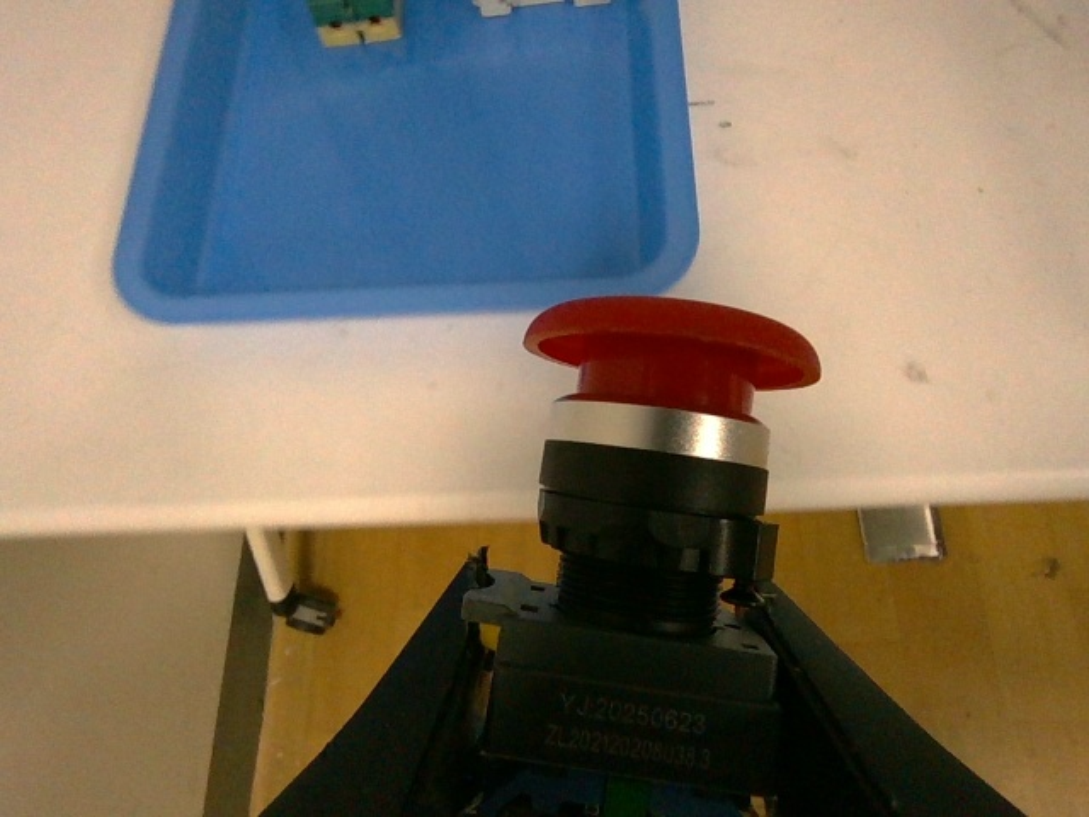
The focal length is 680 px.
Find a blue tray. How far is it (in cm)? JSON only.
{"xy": [473, 162], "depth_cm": 35.9}
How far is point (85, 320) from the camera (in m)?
0.352
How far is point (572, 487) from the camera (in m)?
0.080
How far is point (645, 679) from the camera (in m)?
0.071
